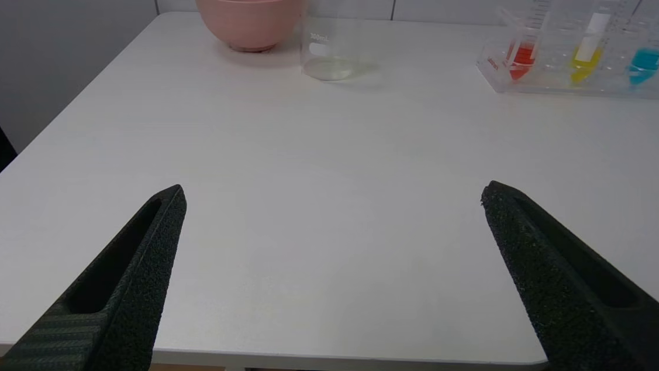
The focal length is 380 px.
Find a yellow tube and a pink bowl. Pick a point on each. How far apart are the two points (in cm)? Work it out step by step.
Yellow tube: pixel (586, 51), depth ≈ 46.0 cm
Pink bowl: pixel (252, 20), depth ≈ 47.4 cm
Gap across the image ≈ 41.6 cm
Depth gap = 47.4 - 46.0 = 1.4 cm
Distance = √(gap across the image² + depth gap²) = √(41.6² + 1.4²) = 41.6 cm
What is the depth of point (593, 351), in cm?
7.2
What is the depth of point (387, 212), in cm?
30.0
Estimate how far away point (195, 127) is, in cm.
37.9
